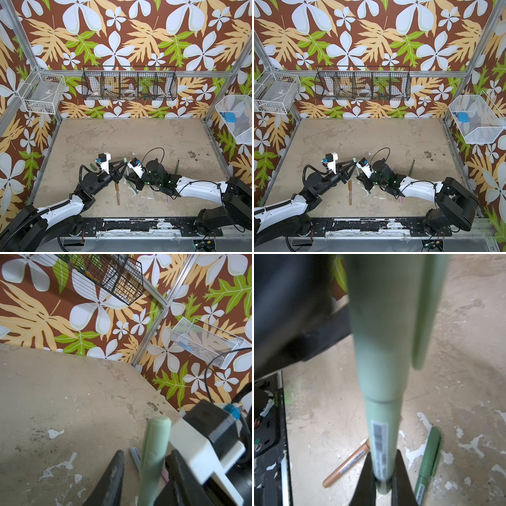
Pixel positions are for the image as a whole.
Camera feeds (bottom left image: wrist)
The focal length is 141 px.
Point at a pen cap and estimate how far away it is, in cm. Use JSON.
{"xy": [156, 439], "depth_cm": 8.9}
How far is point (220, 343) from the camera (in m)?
0.665
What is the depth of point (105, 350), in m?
0.740
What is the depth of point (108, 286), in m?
0.539
